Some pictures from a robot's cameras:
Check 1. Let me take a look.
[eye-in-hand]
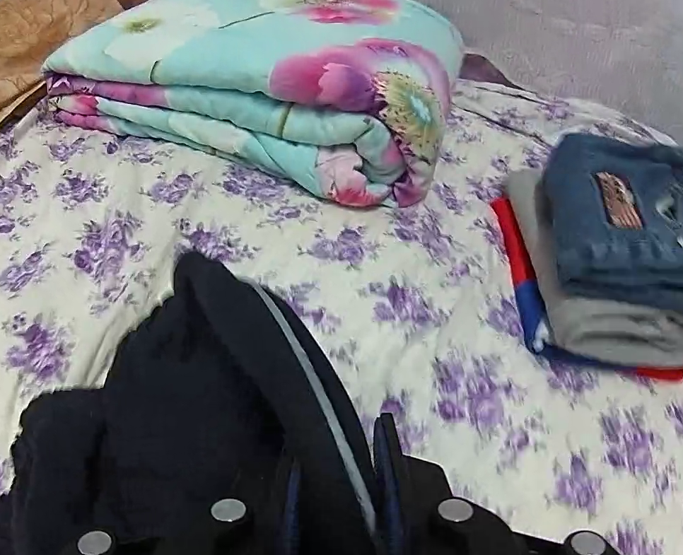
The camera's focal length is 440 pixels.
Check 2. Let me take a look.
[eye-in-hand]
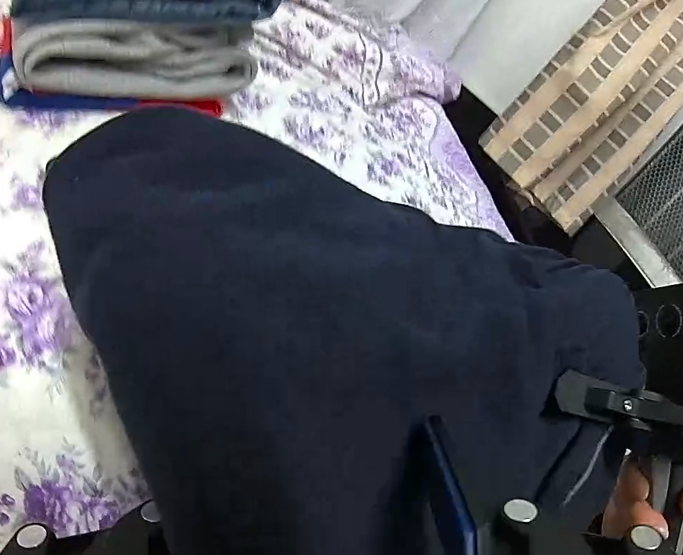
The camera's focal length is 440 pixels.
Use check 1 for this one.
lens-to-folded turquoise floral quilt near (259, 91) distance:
36.2 centimeters
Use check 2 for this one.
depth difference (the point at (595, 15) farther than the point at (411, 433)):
58.9 centimeters
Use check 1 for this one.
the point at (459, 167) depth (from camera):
51.8 centimeters
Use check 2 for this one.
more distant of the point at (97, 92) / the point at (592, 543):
The point at (97, 92)
